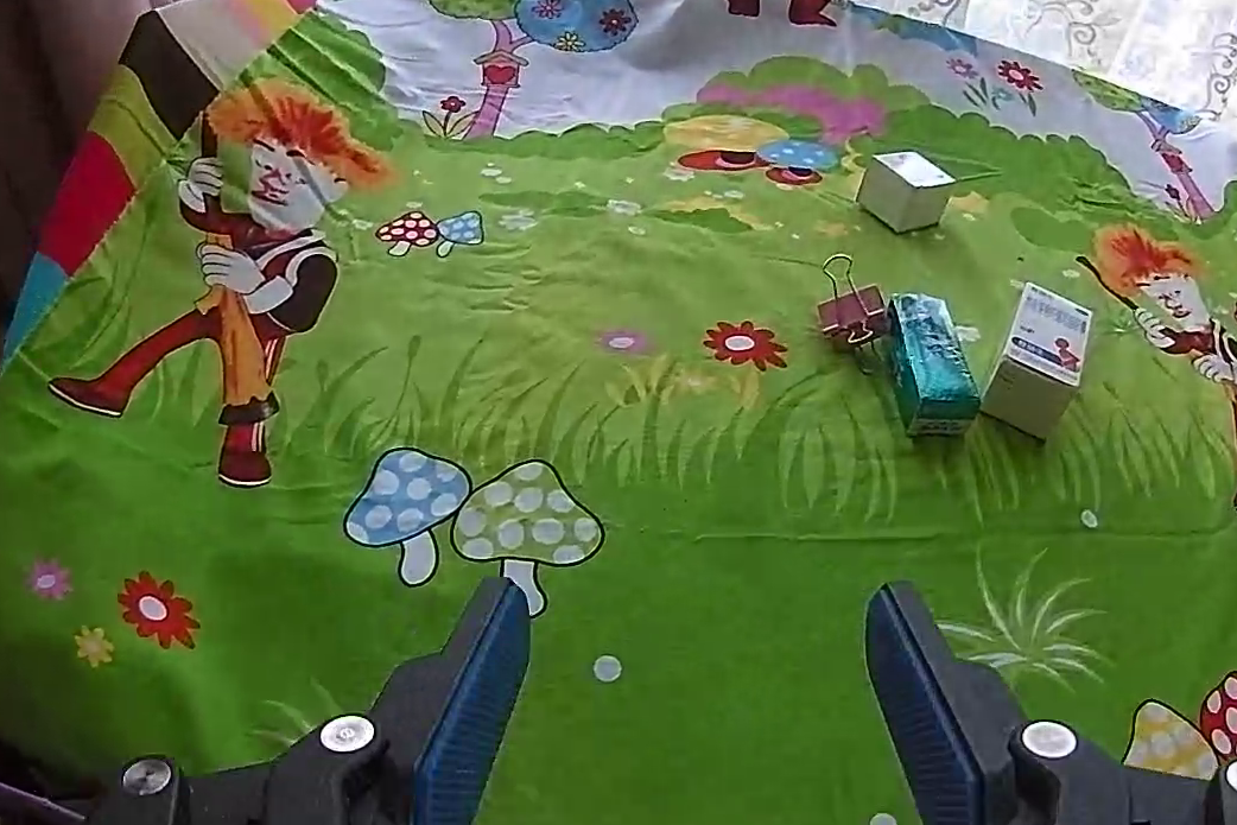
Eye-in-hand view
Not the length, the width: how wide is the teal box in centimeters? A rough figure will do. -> 4cm
